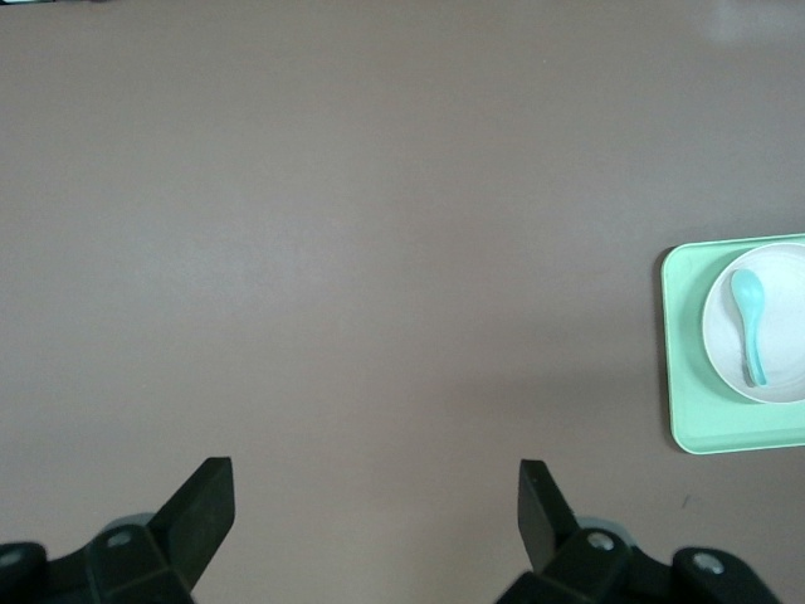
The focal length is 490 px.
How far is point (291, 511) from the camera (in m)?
0.61
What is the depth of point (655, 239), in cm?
60.5
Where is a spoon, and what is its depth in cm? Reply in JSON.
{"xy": [747, 288], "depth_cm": 58.4}
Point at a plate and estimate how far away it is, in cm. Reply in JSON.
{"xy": [777, 263], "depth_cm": 59.0}
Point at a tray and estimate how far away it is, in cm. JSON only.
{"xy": [713, 420], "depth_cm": 60.9}
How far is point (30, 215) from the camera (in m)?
0.60
